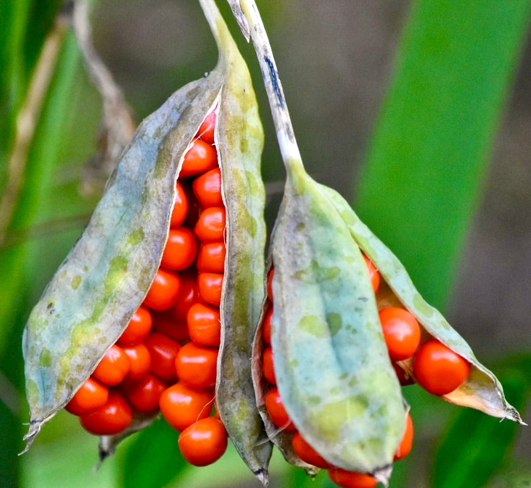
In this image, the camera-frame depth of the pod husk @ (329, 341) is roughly 16.8 centimeters.
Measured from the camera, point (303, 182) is 17.5 centimeters away.
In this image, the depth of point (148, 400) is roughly 19.8 centimeters.
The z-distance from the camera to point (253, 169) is 18.8 centimeters.
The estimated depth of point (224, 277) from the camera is 18.1 centimeters.
